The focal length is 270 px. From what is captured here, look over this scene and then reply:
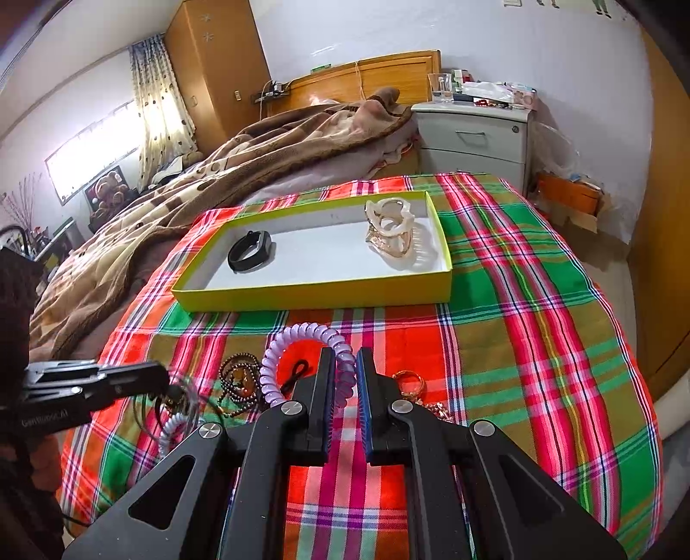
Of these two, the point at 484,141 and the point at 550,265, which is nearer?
the point at 550,265

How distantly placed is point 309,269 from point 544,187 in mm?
1022

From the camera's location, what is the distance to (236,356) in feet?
0.672

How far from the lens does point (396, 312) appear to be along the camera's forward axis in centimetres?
20.9

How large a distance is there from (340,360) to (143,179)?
2.596 meters

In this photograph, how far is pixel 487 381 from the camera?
0.149 metres

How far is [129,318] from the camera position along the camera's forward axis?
283 mm

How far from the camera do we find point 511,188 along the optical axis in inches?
12.91

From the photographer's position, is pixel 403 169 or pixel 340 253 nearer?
pixel 340 253

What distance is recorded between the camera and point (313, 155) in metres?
0.643

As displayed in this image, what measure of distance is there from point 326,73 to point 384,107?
85.2 cm

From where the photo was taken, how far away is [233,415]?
0.167 m

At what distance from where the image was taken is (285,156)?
0.659 meters

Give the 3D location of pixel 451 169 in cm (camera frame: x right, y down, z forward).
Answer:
(38.1, -42.1, 81.1)

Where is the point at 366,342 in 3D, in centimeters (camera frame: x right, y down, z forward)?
(1.8, 3.9, 19.4)

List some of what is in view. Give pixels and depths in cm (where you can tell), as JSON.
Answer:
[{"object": "dark beaded chain", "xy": [239, 375]}, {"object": "lilac spiral coil band", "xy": [302, 340]}, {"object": "black wristband", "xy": [251, 251]}, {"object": "yellow tray", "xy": [311, 295], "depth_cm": 21.5}, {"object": "plaid cloth", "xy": [518, 345], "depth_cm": 15.9}]

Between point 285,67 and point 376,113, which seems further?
point 285,67

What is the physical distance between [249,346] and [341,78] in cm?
163.0
